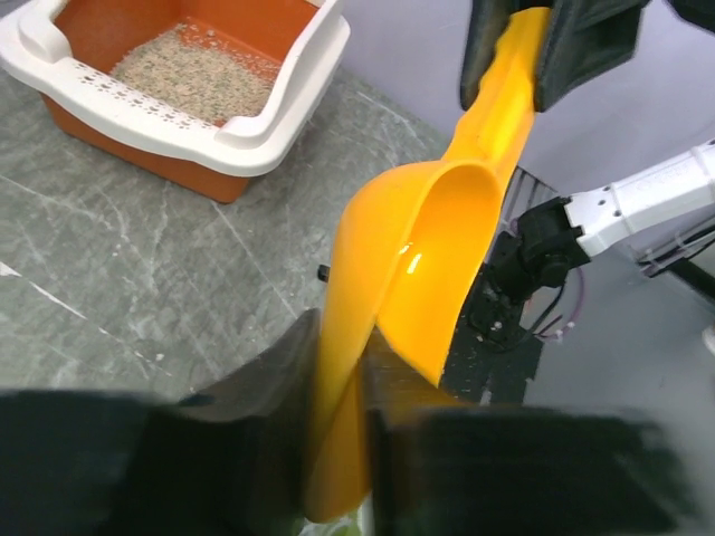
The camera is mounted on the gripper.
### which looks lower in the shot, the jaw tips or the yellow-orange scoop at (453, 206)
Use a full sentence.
The jaw tips are lower in the shot.

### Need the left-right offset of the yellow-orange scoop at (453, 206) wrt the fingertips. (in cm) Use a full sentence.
Relative to the jaws, the side-to-side position of the yellow-orange scoop at (453, 206) is 4.1 centimetres right.

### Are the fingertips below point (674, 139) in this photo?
Yes.

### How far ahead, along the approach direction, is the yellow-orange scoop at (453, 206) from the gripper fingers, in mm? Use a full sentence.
The approach-axis offset between the TCP and the yellow-orange scoop at (453, 206) is 41 millimetres.

